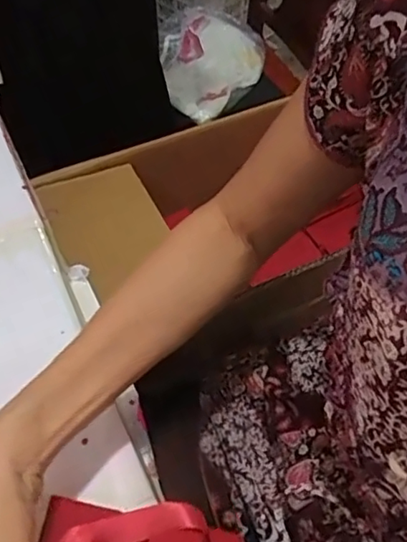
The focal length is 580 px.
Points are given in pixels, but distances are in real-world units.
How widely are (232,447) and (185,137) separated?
55.6cm

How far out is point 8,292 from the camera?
0.528m

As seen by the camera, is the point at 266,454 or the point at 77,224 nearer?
the point at 266,454

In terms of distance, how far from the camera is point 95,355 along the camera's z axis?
384mm

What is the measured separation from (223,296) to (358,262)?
0.152 metres

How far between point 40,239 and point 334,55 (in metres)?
0.347

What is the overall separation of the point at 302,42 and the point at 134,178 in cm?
60.3

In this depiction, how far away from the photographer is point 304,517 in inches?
17.30

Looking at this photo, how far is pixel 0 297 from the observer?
1.723 ft

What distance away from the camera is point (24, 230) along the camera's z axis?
559 mm

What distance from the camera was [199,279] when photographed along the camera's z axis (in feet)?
1.365

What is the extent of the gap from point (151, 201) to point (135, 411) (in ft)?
1.649

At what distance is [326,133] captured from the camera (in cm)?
32.8

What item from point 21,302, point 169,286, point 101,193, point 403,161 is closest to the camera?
point 403,161

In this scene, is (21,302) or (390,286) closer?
(390,286)

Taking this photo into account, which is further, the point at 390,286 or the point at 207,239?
the point at 207,239

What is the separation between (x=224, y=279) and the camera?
421mm

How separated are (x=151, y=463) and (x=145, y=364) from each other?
0.119 m

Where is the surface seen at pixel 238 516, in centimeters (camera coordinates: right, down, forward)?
(3.1, 21.7, 53.2)

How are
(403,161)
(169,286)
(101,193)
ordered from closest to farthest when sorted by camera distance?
(403,161)
(169,286)
(101,193)

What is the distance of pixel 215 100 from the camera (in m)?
1.174

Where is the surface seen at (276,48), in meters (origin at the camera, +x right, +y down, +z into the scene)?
(0.251, -0.768, 1.927)

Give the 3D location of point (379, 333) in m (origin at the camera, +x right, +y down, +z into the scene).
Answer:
(0.084, 0.029, 0.276)
